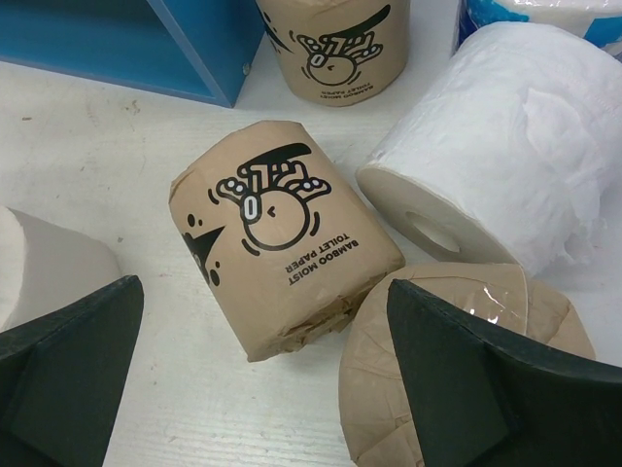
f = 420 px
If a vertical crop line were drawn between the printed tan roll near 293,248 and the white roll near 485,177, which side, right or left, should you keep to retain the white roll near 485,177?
Right

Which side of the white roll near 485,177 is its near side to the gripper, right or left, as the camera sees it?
Left

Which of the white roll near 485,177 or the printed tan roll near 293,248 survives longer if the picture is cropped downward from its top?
The printed tan roll

